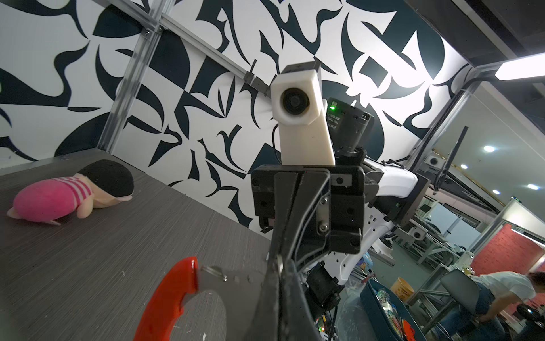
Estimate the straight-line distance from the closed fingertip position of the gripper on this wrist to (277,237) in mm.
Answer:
21

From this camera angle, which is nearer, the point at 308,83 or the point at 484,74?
the point at 308,83

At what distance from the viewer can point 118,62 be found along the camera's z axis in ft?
1.880

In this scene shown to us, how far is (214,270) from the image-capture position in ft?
0.381

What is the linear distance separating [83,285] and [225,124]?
51.9 centimetres

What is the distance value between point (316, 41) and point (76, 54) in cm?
66.7

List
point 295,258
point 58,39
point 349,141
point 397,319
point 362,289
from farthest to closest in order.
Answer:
1. point 362,289
2. point 397,319
3. point 58,39
4. point 349,141
5. point 295,258

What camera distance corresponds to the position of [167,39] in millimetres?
629

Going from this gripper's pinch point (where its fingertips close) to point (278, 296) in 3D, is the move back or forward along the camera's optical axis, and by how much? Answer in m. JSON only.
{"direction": "back", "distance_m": 0.024}

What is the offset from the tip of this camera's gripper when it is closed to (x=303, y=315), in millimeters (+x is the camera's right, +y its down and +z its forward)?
(8, -5, -33)

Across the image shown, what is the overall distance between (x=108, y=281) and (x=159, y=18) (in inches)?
26.42

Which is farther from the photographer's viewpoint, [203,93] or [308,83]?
[203,93]

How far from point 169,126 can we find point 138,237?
0.384 m

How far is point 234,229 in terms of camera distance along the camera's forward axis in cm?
67.8

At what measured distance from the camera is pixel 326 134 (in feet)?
0.510

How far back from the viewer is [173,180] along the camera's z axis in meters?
0.739

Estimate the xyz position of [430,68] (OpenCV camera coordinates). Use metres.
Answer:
(0.564, -0.329, 0.710)

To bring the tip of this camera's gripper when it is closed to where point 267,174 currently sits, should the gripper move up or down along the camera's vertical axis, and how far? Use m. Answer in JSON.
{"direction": "up", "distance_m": 0.041}

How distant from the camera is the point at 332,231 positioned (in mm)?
165

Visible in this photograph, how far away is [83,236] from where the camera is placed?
0.382 metres

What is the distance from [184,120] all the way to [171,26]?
27.6cm

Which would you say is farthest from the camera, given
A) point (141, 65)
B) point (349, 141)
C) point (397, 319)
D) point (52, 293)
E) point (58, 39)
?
point (397, 319)

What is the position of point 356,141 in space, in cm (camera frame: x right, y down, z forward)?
(9.2, -2.5, 22.7)

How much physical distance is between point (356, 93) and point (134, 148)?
843 millimetres

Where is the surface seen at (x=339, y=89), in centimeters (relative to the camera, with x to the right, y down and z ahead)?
(22.3, -25.2, 70.3)

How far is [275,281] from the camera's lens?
7.6 centimetres

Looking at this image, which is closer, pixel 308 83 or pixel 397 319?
pixel 308 83
